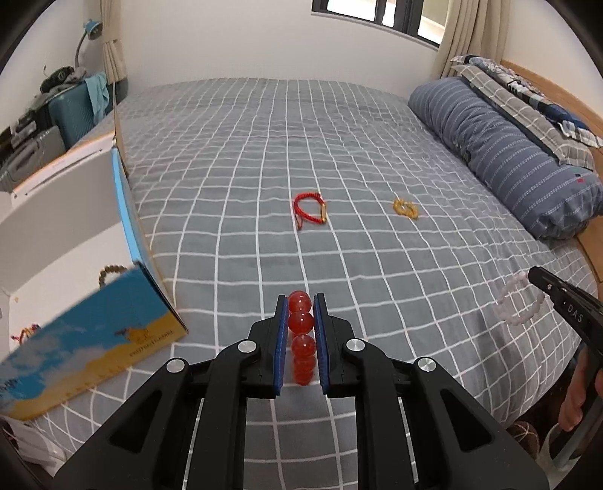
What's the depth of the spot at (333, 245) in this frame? ~11.4 inches
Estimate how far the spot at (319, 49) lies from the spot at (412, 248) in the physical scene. ~42.3 inches
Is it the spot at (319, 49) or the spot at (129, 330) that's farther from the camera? the spot at (319, 49)
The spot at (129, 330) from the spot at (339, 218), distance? ~11.4 inches
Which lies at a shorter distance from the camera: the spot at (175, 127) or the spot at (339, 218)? the spot at (339, 218)
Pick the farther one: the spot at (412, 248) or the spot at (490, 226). the spot at (490, 226)
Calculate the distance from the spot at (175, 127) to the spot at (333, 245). ~25.2 inches
